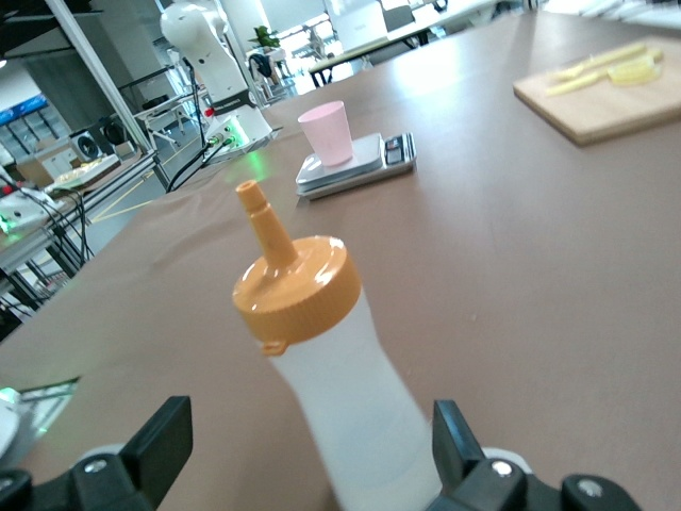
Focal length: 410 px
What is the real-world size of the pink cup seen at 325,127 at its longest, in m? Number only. 0.102
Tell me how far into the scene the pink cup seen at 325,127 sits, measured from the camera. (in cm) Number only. 62.7
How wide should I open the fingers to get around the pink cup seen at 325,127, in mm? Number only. 67
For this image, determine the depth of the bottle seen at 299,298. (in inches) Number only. 6.1
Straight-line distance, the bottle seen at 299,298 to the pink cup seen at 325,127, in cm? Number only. 51.9
